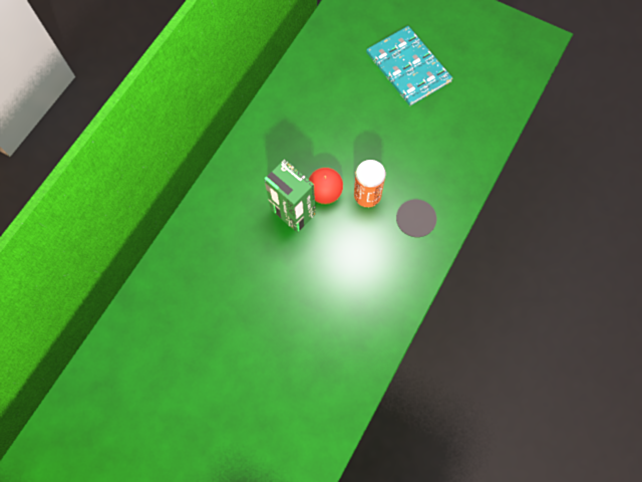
> What is the true 3D distance from the box located at (x=291, y=196) to the can located at (x=369, y=183)? Give it in cm. Tell me briefly.
Straight line: 18 cm.
> Depth of the coaster located at (x=416, y=218) from the viewer? Give it in cm. Answer in a sentence.
Its depth is about 151 cm.
> I'd like the distance from the camera to the book located at (x=409, y=65). Give it in cm. Answer in a sentence.
I'd say 164 cm.
> distance from camera to the can located at (x=369, y=183)? Give it in cm. Answer in a sentence.
The can located at (x=369, y=183) sits about 141 cm away.
